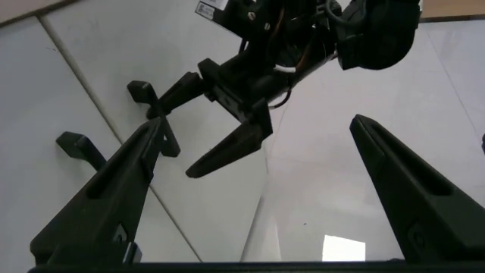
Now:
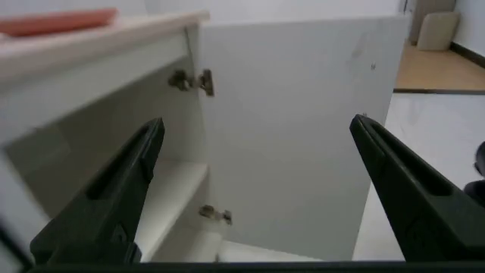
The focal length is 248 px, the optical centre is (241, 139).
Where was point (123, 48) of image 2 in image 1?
out of view
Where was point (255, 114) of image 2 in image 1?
hidden
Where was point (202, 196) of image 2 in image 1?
hidden
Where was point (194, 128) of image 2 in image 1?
hidden
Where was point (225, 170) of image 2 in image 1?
hidden
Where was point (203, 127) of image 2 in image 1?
hidden
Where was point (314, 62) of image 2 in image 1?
out of view
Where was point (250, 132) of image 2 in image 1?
hidden
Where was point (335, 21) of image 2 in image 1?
out of view
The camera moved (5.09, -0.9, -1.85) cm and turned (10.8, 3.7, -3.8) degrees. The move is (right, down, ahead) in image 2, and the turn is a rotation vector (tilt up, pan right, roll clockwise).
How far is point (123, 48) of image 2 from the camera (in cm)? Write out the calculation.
In image 1: out of view, so can't triangulate
Estimated depth ≈ 34.3 cm
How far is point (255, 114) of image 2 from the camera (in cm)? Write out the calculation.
In image 1: hidden, so can't triangulate
Estimated depth ≈ 59.6 cm
